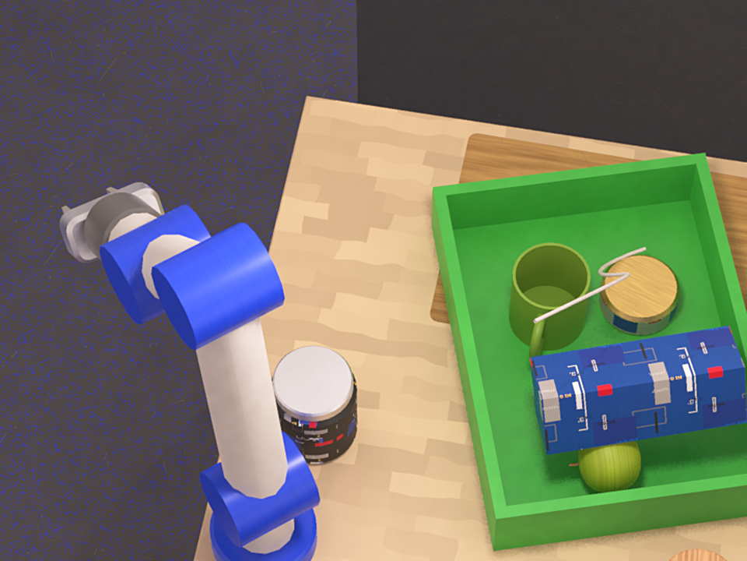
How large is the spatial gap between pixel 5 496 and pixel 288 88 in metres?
0.804

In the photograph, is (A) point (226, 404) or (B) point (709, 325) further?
(B) point (709, 325)

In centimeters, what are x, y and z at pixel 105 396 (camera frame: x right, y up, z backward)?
(-38.7, -16.7, -371.8)

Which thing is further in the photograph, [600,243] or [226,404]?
[600,243]

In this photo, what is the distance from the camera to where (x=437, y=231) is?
9.120 ft

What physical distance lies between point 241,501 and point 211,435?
119.7cm

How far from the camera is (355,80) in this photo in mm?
4007

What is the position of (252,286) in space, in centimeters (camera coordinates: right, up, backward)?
(-10.6, -0.5, -226.1)

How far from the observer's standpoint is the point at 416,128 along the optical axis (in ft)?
9.530

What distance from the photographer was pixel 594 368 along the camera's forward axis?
2600mm

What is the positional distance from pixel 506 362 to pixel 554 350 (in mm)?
54

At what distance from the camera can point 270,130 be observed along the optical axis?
395.9 centimetres

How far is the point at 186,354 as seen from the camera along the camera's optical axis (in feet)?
12.317

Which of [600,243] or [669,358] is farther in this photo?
[600,243]

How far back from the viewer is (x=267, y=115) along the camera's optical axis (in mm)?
3973

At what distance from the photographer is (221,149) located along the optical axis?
3.941 metres

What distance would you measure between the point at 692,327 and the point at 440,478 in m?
0.326

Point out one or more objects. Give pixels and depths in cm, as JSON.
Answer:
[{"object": "mug", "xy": [546, 291], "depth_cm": 278.5}, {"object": "box", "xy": [639, 389], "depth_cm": 257.5}]
